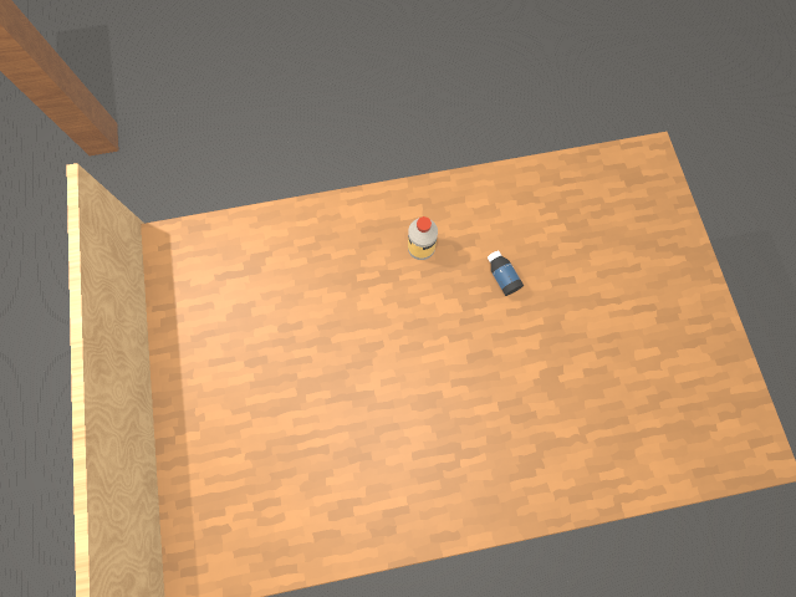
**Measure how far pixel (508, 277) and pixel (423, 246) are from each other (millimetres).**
196

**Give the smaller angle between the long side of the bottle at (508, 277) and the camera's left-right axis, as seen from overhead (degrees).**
63

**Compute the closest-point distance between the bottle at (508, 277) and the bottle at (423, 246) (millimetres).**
119

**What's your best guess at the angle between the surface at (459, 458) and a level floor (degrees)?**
0

